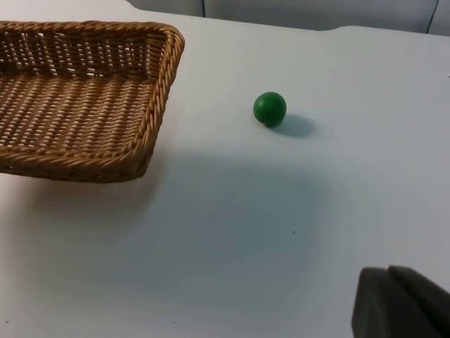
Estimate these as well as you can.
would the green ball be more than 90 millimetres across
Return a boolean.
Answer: False
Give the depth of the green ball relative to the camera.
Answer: 547 millimetres.
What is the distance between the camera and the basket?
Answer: 513 millimetres.
